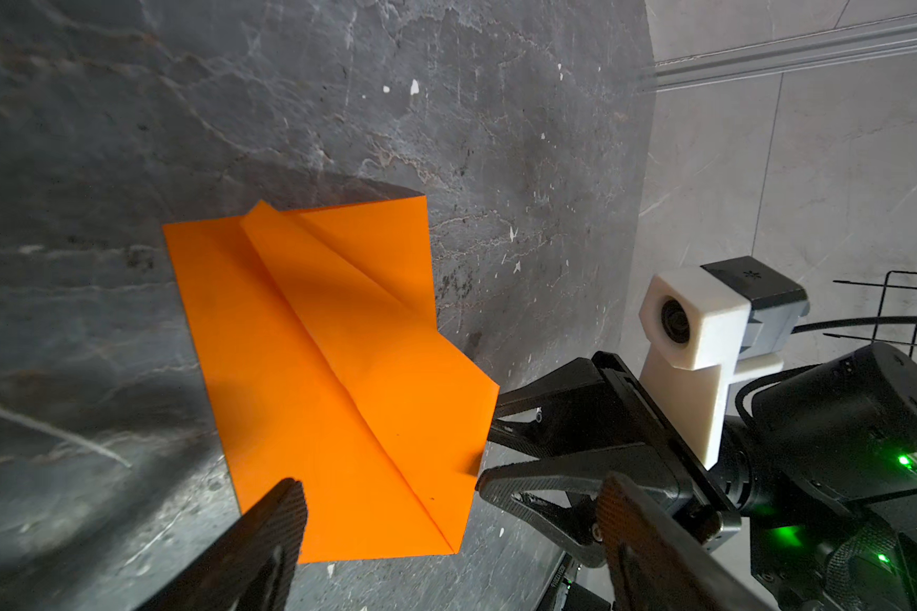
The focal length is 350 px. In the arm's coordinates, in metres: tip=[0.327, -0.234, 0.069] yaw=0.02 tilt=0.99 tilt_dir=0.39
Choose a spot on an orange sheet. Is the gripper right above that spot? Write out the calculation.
Orange sheet: pixel (354, 405)
Where the gripper would land: (331, 441)
Error right in the picture ≈ 0.008 m
Error up in the picture ≈ 0.010 m
Picture right, in the arm's axes = (cos(yaw), sin(yaw)) = (cos(0.02), sin(0.02)) = (1.000, 0.020)
Picture up, in the arm's axes = (-sin(yaw), cos(yaw)) = (-0.020, 1.000)
Move = error right × picture right + error up × picture up = 0.008 × (1.000, 0.020) + 0.010 × (-0.020, 1.000) = (0.008, 0.010) m
Goal = tip + move = (0.327, -0.234) + (0.008, 0.010) = (0.335, -0.224) m
Length of the move = √(0.008² + 0.010²) = 0.013 m
Lined up (within 0.02 m)? 0.013 < 0.02, so yes
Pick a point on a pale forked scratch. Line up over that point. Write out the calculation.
Pale forked scratch: pixel (67, 436)
Where the gripper would land: (331, 441)
Error right in the picture ≈ -0.058 m
Error up in the picture ≈ 0.026 m
Picture right, in the arm's axes = (cos(yaw), sin(yaw)) = (cos(0.02), sin(0.02)) = (1.000, 0.020)
Picture up, in the arm's axes = (-sin(yaw), cos(yaw)) = (-0.020, 1.000)
Move = error right × picture right + error up × picture up = -0.058 × (1.000, 0.020) + 0.026 × (-0.020, 1.000) = (-0.059, 0.025) m
Goal = tip + move = (0.327, -0.234) + (-0.059, 0.025) = (0.268, -0.209) m
Length of the move = √((-0.059)² + 0.025²) = 0.064 m
Lined up to begin with (within 0.02 m)? 0.064 ≥ 0.02, so no
